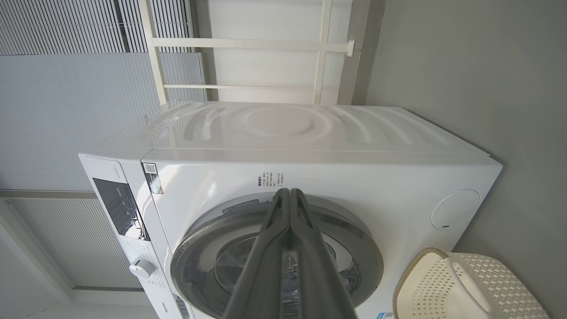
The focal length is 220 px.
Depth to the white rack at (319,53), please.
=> 38.8 in
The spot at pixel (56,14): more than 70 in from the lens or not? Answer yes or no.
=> No
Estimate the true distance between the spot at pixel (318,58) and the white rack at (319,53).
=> 0.9 in
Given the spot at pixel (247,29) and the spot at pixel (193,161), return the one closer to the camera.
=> The spot at pixel (193,161)
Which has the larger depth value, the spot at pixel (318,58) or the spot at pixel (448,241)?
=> The spot at pixel (318,58)
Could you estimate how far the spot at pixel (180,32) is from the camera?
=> 35.9 in
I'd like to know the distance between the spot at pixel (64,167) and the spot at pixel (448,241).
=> 70.2 in
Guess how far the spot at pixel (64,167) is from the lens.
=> 47.0 in
